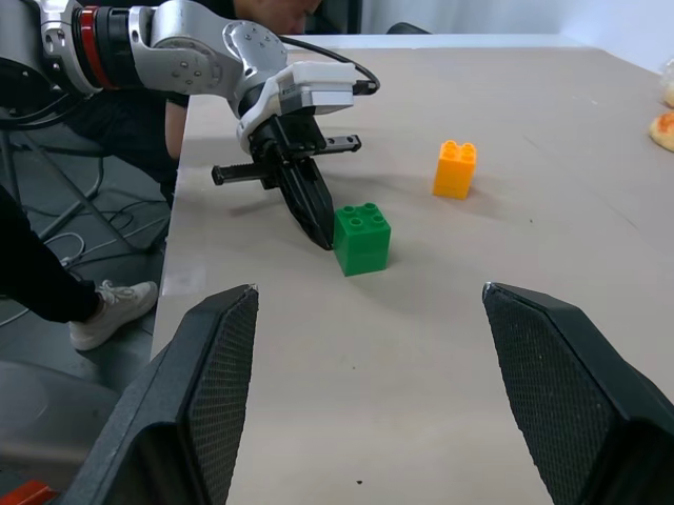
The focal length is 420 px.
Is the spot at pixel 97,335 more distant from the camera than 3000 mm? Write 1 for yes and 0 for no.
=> 0
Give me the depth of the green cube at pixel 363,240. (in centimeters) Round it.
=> approximately 27 cm
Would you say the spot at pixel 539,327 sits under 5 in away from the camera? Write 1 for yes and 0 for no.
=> 1
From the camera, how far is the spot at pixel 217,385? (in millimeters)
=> approximately 71 mm
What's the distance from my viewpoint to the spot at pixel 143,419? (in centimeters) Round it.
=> approximately 6 cm
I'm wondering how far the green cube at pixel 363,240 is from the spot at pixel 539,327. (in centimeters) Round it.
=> approximately 20 cm
